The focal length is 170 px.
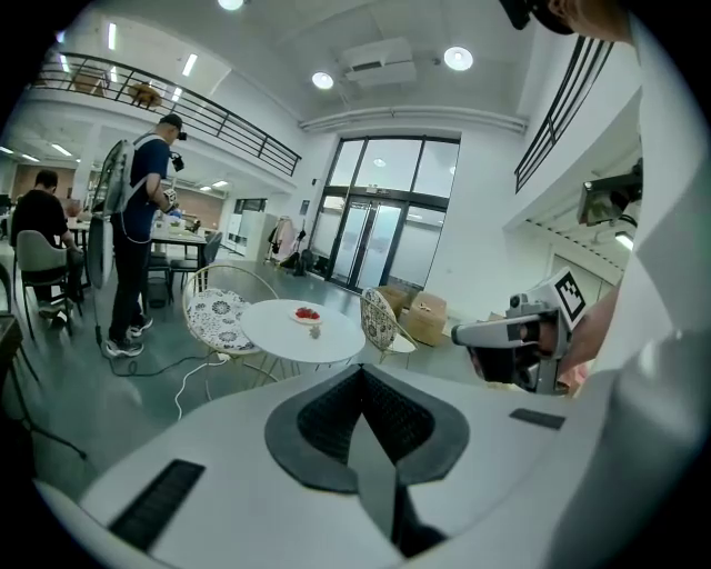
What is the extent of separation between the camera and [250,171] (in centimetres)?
346.4

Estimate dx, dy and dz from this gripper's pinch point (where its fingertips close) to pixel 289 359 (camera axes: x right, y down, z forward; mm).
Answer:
(-196, 160, 309)

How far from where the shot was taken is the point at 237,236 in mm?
4791

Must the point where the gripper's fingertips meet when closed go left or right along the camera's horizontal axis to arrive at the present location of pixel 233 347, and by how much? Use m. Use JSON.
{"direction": "left", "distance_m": 0.532}

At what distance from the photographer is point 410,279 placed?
145.66 inches

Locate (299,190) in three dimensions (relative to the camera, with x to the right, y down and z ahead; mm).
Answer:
(-1743, -2717, 4499)

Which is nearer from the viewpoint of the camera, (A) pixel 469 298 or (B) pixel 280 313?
(B) pixel 280 313

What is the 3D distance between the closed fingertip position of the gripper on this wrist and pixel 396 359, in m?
1.989

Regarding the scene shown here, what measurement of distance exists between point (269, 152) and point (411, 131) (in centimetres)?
387.2

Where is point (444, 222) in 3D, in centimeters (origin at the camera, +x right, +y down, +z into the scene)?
(177.6, -121.2, 312.5)

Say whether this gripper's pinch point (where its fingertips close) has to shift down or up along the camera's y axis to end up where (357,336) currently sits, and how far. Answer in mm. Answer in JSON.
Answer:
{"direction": "down", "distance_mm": 171}

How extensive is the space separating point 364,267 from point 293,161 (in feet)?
13.312

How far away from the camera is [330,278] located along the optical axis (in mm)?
4594

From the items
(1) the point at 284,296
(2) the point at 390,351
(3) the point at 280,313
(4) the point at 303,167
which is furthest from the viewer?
(4) the point at 303,167

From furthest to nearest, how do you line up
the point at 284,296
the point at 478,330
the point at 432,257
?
the point at 432,257, the point at 284,296, the point at 478,330

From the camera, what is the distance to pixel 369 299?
1.047 m

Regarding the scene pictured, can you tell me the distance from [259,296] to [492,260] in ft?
14.010

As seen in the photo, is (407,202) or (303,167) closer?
(407,202)

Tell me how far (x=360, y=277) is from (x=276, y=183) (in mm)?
3643

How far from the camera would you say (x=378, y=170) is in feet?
12.786

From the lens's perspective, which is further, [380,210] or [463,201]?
[380,210]

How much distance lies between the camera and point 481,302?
283.4 centimetres

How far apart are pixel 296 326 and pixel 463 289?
332.3 centimetres

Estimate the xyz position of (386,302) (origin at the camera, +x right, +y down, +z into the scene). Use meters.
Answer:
(0.158, 0.119, 0.939)

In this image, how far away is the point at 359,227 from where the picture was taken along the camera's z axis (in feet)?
13.788

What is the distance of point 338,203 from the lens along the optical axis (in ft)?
14.424

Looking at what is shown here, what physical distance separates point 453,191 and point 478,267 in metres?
1.640
